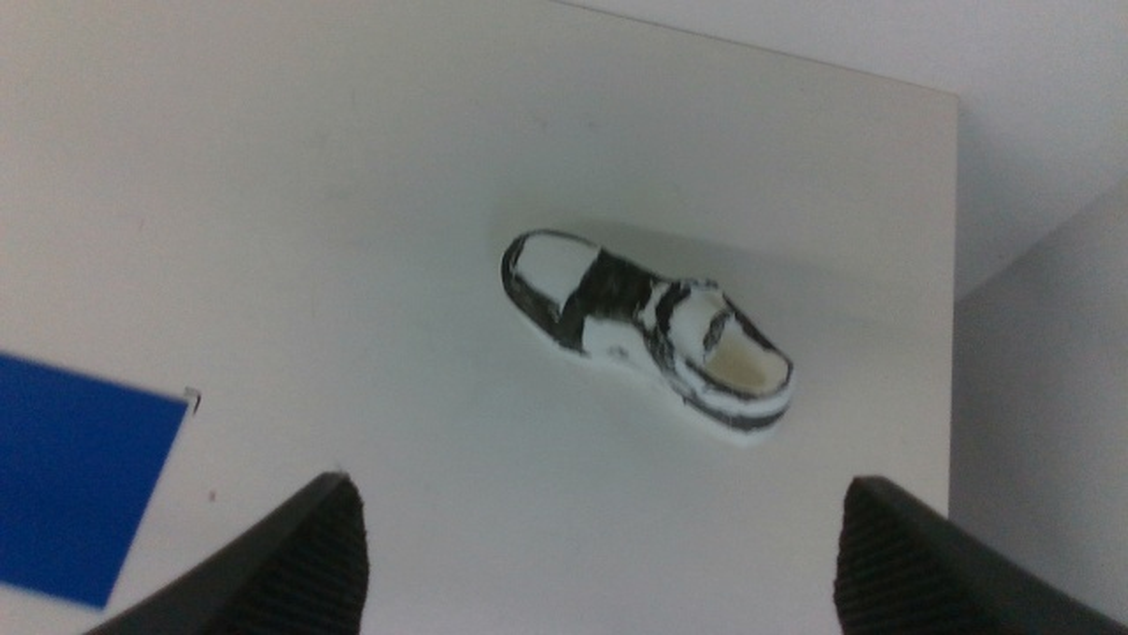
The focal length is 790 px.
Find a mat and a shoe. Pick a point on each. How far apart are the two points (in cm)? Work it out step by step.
Mat: pixel (73, 477), depth ~ 38.8 cm
Shoe: pixel (647, 330), depth ~ 38.2 cm
Offset in the image plane ~ 28.7 cm
Depth offset = 38.8 - 38.2 = 0.6 cm
Distance = sqrt(offset in the image plane**2 + depth offset**2) = sqrt(28.7**2 + 0.6**2) = 28.7 cm
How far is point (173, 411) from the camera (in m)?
0.406
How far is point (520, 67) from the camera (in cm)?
51.1
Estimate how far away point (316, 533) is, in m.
0.098
